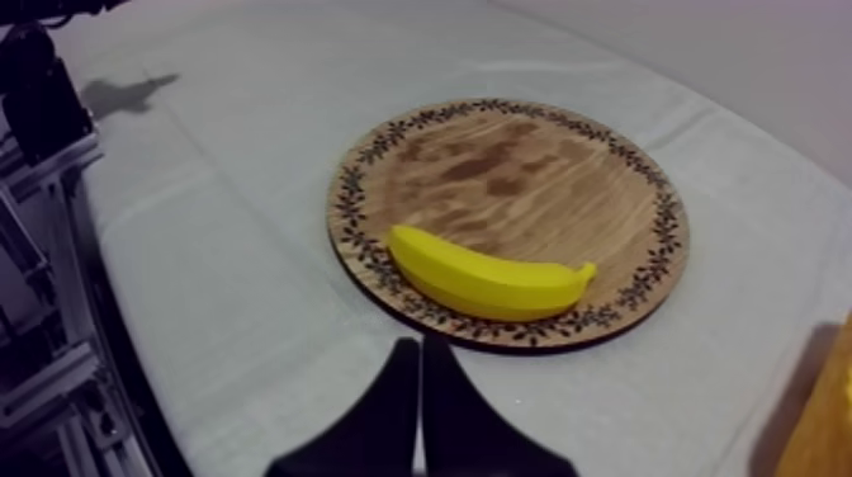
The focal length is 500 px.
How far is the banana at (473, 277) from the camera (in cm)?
32.4
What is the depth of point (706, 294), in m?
0.340
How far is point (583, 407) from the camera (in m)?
0.278
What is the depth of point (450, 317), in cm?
31.1
